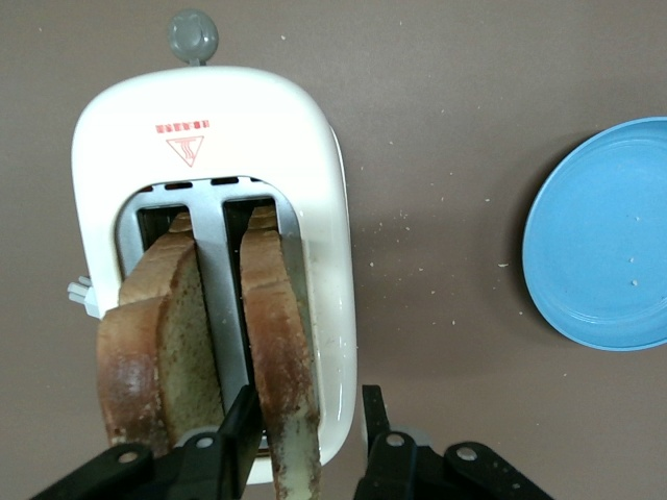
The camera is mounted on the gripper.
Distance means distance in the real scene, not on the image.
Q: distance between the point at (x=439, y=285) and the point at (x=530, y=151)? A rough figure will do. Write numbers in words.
One hundred thirty-eight millimetres.
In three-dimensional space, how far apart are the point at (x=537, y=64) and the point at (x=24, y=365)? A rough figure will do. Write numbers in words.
Five hundred twenty-six millimetres.
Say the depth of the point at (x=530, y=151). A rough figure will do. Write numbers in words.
Three hundred thirty-eight millimetres.
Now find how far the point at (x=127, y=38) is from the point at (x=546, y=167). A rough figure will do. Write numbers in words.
Three hundred fifty-seven millimetres.
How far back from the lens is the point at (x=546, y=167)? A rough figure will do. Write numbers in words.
Three hundred forty-one millimetres.
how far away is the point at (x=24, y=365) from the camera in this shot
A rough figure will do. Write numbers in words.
Three hundred seventy-six millimetres.
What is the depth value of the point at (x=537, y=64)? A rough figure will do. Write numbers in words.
Three hundred twenty-three millimetres.
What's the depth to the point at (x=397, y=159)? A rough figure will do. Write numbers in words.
Three hundred thirty-eight millimetres.
